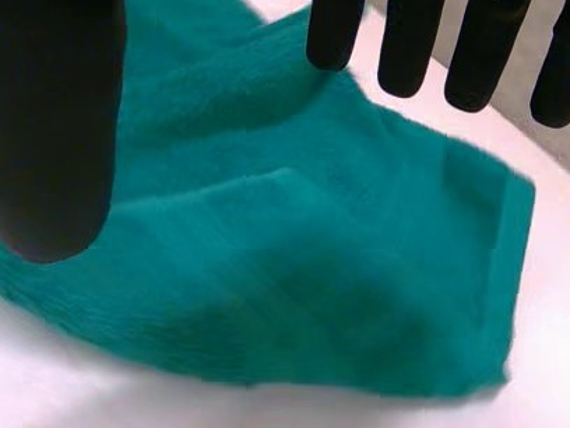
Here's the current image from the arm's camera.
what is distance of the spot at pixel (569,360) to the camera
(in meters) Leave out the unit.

0.313

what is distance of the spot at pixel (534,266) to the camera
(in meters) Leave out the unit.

0.380

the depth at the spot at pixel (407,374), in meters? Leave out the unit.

0.253

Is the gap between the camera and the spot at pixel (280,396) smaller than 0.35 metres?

yes

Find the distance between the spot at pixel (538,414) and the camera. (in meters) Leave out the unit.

0.269

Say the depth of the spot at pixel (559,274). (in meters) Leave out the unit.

0.387

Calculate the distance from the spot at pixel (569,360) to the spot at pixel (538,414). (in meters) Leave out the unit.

0.062

